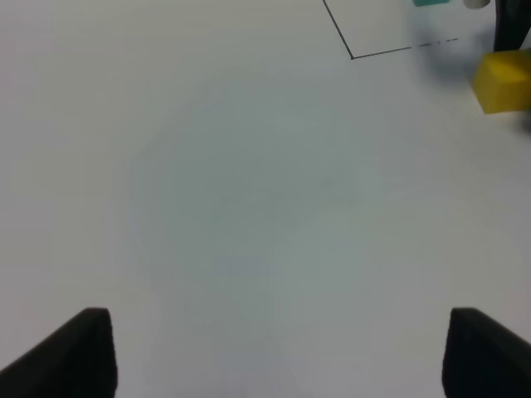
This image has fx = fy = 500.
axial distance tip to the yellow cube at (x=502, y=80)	370 mm
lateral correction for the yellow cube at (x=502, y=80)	right
